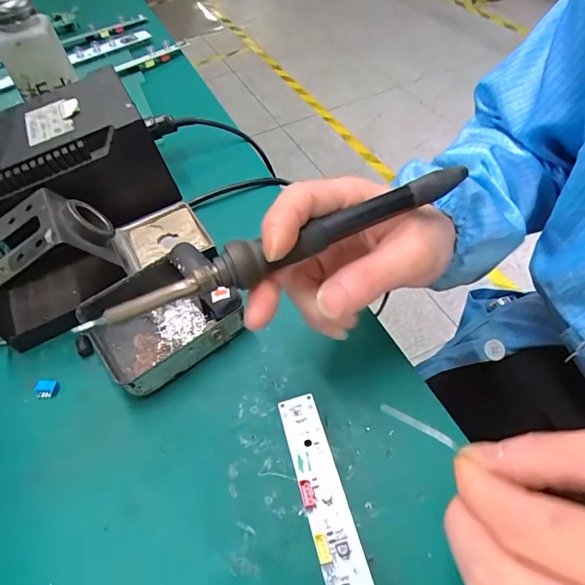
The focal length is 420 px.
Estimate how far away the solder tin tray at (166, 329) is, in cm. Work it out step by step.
Edge pixels: (111, 376), (237, 290)
Actual size ≈ 10.7 cm
Apparent size = √((237 - 111)² + (376 - 290)²) = 153 px
Depth = focal length × actual size / apparent size = 420 × 10.7 / 153 = 29.4 cm
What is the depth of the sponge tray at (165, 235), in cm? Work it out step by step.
Edge pixels: (119, 257), (201, 222)
Actual size ≈ 7.3 cm
Apparent size = √((201 - 119)² + (257 - 222)²) = 89 px
Depth = focal length × actual size / apparent size = 420 × 7.3 / 89 = 34.4 cm
